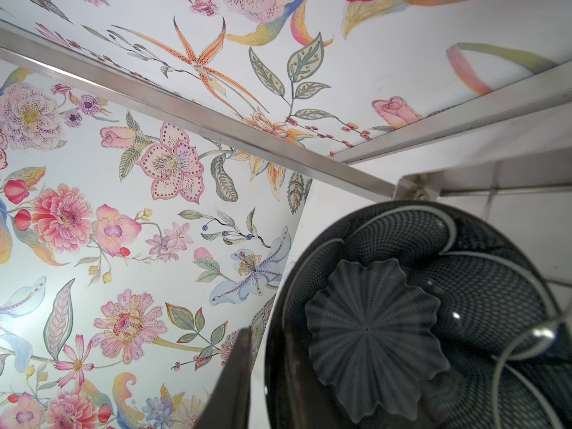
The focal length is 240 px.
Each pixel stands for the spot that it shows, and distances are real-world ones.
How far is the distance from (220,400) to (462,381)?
11.8 cm

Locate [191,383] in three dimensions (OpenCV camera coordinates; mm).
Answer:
(-223, 367, 556)

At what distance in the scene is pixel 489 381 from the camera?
0.384 ft

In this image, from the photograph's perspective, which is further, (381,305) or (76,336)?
(76,336)

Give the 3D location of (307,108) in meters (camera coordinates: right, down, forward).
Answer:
(0.032, -0.155, 0.371)

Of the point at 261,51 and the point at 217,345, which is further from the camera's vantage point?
the point at 217,345

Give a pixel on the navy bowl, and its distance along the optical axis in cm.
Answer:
[375,334], 13.5 cm

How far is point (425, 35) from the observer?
0.20 meters

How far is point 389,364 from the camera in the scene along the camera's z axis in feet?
0.43

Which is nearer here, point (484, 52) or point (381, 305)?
point (381, 305)

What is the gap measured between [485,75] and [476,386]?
221 mm

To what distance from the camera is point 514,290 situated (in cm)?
11.0

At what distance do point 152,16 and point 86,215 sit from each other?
15.84 inches

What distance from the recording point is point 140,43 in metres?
0.34

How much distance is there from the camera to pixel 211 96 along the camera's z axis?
1.431ft

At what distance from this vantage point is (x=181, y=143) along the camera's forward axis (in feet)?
1.69

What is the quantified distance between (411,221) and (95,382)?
70.1 cm

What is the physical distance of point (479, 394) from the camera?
117mm
